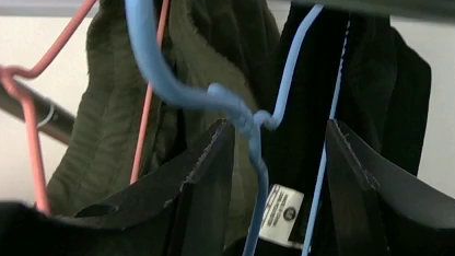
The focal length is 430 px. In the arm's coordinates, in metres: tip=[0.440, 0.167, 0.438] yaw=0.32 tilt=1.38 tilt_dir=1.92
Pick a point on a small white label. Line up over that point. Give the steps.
Small white label: at (281, 214)
Going straight down, the gripper lands at: (308, 201)
Gap right in the picture: about -0.016 m
Gap up in the picture: about -0.006 m
Picture right, in the arm's axes = (cos(yaw), sin(yaw)) = (cos(0.32), sin(0.32)) = (0.949, 0.315)
Picture up, in the arm's axes = (-sin(yaw), cos(yaw)) = (-0.315, 0.949)
Move = gap right * picture right + gap up * picture up = -0.016 * (0.949, 0.315) + (-0.006) * (-0.315, 0.949) = (-0.013, -0.011) m
Goal = tip + move = (0.440, 0.167) + (-0.013, -0.011) = (0.427, 0.156) m
Distance to move = sqrt((-0.013)^2 + (-0.011)^2) = 0.017 m
Lined up before moving (within 0.02 m)? 0.017 < 0.02, so yes
